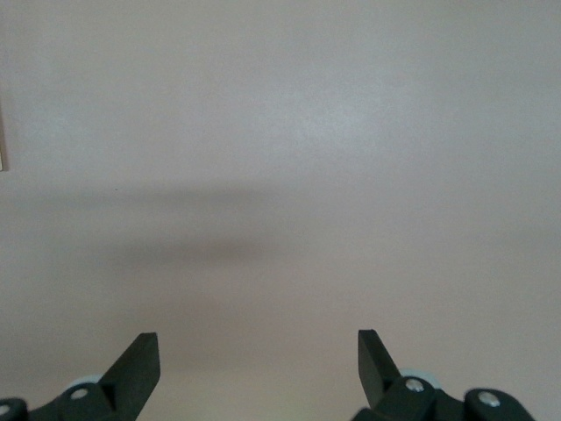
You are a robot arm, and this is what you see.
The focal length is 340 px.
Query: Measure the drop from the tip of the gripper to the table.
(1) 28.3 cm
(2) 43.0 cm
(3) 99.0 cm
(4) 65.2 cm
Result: (2) 43.0 cm
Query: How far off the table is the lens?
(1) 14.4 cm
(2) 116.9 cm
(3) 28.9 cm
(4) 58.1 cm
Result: (4) 58.1 cm
